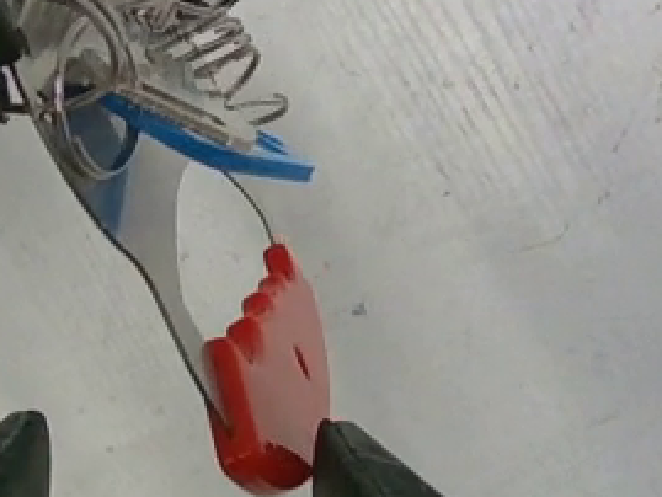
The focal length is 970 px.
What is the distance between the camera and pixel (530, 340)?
Around 36.2 cm.
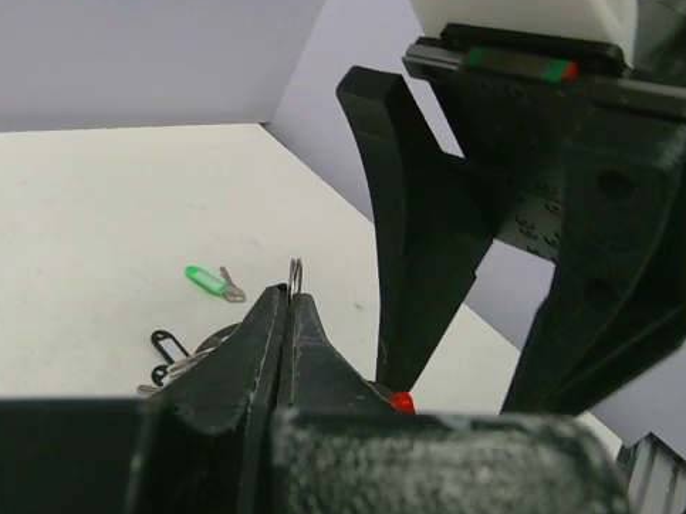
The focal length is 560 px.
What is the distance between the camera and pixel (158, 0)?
Around 65.0 cm.
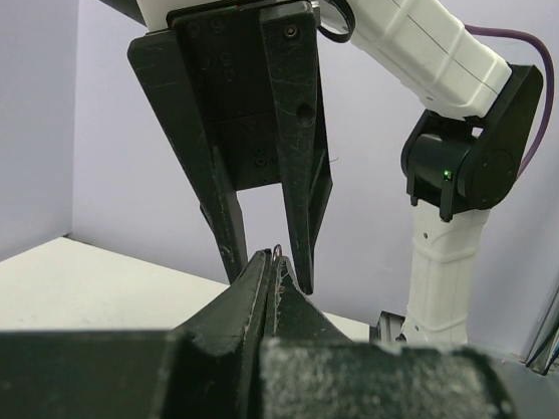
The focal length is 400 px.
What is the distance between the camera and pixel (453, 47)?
Around 31.0 cm.
